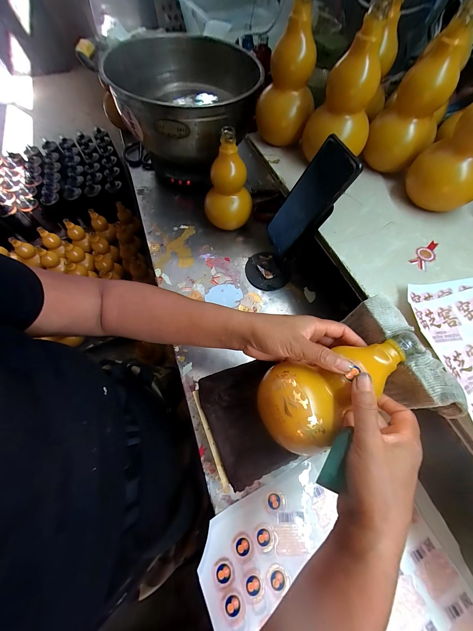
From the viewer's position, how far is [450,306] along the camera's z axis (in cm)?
29.3

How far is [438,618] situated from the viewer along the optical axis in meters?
0.26

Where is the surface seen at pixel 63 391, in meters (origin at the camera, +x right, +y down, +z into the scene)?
(-0.155, 0.068, 0.207)

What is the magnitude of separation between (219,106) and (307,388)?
18.98 inches

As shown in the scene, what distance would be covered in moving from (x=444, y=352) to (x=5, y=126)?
111.05 inches

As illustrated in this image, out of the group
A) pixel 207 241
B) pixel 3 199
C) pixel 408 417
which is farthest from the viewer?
pixel 3 199

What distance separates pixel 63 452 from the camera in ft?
0.62

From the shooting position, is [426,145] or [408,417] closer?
[408,417]

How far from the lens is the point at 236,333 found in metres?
0.27

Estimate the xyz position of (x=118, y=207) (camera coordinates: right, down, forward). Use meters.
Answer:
(-0.503, -0.457, 0.979)

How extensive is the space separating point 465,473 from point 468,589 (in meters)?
0.13

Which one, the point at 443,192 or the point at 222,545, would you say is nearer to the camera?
the point at 222,545

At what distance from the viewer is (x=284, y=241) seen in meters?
0.39

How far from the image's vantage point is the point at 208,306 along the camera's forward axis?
29.4 cm

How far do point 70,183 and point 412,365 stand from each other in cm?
140.1

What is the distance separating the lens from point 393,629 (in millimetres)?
258

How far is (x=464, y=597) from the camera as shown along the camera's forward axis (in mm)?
269

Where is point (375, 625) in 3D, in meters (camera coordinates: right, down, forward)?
(0.090, 0.200, 0.149)

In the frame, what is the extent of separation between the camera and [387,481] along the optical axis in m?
0.18

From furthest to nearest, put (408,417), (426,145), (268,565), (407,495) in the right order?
1. (426,145)
2. (268,565)
3. (408,417)
4. (407,495)

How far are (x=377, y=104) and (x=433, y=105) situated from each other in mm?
81

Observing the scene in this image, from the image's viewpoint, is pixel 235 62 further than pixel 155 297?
Yes

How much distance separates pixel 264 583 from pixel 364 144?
0.63 meters
